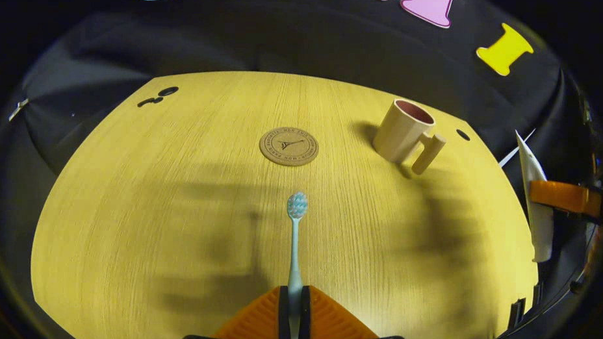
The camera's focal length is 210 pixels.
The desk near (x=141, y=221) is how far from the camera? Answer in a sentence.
In camera coordinates, the desk near (x=141, y=221) has a depth of 19.5 centimetres.

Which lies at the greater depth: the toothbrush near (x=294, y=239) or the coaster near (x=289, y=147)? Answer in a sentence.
From the camera's viewpoint, the farther of the toothbrush near (x=294, y=239) and the coaster near (x=289, y=147) is the coaster.

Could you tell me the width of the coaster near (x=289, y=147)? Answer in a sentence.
Measured across, the coaster near (x=289, y=147) comes to 8.8 centimetres.

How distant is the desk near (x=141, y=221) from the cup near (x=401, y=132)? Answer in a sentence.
The vector from the cup near (x=401, y=132) to the desk near (x=141, y=221) has a length of 38.4 centimetres.

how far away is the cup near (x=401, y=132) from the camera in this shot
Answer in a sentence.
The estimated depth of the cup near (x=401, y=132) from the camera is 27.7 centimetres.

